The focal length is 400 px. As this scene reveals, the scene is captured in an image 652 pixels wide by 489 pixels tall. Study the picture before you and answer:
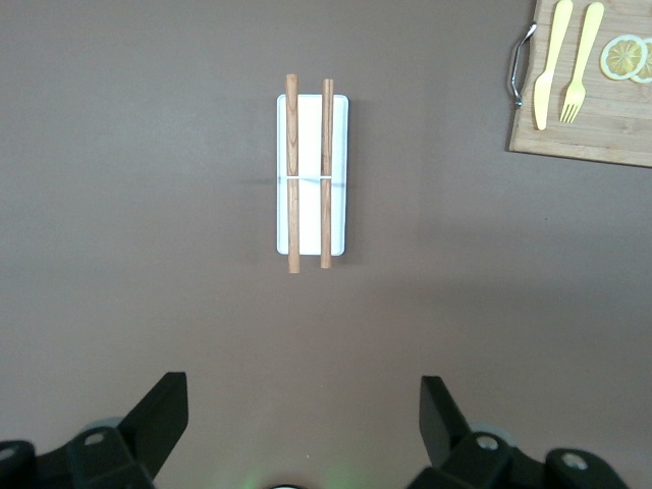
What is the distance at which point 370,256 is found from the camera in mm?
625

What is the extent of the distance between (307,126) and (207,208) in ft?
0.659

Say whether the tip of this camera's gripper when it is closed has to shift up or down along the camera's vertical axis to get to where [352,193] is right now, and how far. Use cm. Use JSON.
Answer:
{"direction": "up", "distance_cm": 14.8}

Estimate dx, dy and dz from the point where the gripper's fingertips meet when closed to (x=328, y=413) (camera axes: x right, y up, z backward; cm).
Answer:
(0.9, -21.8, -50.8)

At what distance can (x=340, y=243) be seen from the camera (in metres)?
0.606

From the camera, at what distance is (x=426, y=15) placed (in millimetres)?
563

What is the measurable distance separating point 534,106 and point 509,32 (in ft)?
0.369

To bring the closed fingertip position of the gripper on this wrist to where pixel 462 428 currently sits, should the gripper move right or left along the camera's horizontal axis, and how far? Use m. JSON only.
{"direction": "right", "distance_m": 0.050}

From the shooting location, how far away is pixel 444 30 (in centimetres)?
56.6

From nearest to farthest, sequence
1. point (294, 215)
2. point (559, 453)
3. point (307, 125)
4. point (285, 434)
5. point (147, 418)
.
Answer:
point (559, 453), point (147, 418), point (294, 215), point (307, 125), point (285, 434)

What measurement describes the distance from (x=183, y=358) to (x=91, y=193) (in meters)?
0.304

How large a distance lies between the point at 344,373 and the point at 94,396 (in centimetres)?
43.5

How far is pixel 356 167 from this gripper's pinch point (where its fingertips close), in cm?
47.9

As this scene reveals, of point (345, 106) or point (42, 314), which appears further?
point (42, 314)

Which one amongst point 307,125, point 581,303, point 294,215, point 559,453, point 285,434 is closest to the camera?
point 559,453

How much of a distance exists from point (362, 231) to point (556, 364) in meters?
0.392

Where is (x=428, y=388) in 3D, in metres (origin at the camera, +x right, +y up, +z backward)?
(0.036, -0.051, -0.143)

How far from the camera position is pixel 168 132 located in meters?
0.599

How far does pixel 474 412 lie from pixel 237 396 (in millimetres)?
402

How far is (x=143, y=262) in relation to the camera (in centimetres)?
63.4

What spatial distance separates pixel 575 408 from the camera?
25.98 inches

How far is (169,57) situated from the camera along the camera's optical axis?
1.903ft

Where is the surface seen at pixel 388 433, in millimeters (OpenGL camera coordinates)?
(102, -317, -676)

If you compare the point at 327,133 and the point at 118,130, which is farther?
the point at 118,130

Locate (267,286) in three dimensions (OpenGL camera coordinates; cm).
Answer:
(-9.9, -6.1, -63.7)

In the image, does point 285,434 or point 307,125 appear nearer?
point 307,125

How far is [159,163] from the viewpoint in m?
0.607
